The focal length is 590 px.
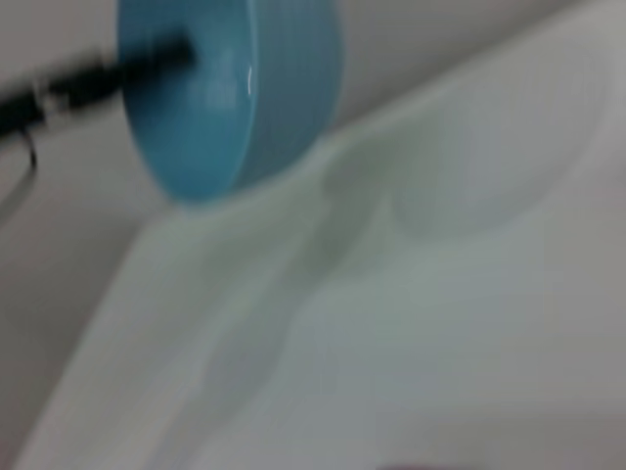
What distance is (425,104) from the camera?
466mm

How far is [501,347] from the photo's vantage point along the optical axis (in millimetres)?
278

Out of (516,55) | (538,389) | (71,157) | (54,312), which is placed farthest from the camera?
(54,312)

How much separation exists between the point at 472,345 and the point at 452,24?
0.838 ft

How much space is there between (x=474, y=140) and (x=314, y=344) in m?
0.170

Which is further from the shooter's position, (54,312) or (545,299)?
(54,312)

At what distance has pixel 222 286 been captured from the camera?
1.838ft

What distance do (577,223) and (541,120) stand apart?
0.088m

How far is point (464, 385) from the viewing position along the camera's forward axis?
0.282 m

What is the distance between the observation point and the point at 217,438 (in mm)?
418

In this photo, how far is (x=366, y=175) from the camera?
0.470 metres

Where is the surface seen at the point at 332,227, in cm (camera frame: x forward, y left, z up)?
(46.4, -1.0, 0.7)

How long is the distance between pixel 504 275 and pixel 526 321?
0.109ft

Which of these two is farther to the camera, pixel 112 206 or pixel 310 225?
pixel 112 206

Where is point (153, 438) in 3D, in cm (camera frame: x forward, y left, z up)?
(49.2, 13.7, -16.6)

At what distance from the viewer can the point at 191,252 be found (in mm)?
679

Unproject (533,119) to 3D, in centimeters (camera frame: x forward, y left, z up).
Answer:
(35.4, -12.7, 6.9)

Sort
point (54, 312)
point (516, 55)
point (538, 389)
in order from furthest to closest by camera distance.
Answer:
point (54, 312) > point (516, 55) > point (538, 389)

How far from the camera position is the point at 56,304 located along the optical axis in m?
0.975

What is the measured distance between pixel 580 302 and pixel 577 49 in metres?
0.179

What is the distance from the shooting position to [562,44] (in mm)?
376

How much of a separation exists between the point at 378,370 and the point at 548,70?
0.212m

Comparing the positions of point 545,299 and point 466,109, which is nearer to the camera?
point 545,299
